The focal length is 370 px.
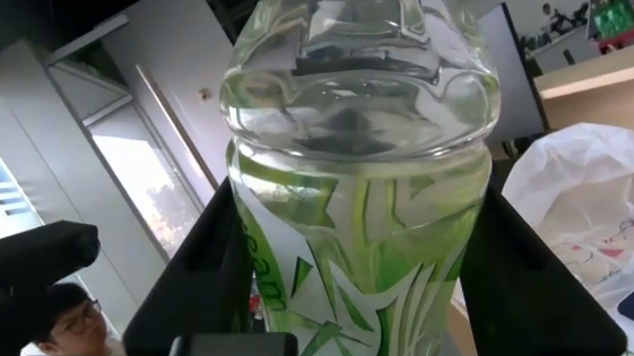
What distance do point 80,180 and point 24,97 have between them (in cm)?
71.1

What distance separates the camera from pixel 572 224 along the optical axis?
593 millimetres

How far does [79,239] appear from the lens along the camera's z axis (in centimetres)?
23.0

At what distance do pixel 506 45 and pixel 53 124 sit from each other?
3.091 metres

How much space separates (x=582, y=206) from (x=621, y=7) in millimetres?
2050

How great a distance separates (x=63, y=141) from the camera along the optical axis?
2784mm

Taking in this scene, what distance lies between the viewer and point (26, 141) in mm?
2738

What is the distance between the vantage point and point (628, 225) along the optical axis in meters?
0.513

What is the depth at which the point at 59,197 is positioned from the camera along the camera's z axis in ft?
9.187

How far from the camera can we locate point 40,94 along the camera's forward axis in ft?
8.991

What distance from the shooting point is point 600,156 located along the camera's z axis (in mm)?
505

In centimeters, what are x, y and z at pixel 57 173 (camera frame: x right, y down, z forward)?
(-194.9, -3.5, 279.1)

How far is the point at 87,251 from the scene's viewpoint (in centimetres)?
23.8

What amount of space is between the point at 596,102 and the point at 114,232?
10.083 feet

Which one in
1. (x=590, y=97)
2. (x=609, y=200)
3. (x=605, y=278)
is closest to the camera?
(x=605, y=278)

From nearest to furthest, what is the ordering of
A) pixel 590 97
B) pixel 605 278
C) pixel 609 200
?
pixel 605 278, pixel 609 200, pixel 590 97

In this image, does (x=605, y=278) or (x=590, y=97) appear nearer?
(x=605, y=278)

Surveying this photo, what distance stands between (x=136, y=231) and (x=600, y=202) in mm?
3008

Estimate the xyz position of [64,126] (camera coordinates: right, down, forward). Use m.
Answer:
(-1.884, -0.390, 2.777)

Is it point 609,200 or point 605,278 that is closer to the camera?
point 605,278

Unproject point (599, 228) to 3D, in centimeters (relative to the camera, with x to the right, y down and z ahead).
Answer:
(43.4, 7.8, 55.1)

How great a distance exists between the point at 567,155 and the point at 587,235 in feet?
0.418
